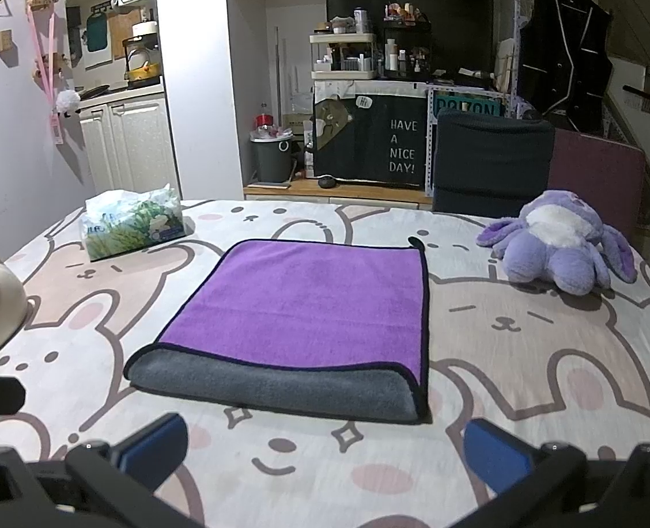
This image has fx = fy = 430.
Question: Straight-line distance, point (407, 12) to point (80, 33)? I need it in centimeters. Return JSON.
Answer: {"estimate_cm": 246}

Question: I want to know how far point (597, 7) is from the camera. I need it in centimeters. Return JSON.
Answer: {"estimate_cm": 145}

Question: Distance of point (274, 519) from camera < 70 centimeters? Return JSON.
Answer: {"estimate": true}

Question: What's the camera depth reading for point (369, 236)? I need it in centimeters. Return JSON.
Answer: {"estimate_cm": 68}

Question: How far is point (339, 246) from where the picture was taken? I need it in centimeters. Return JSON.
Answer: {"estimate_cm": 64}

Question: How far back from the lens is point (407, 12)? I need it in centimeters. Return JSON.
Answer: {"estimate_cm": 188}

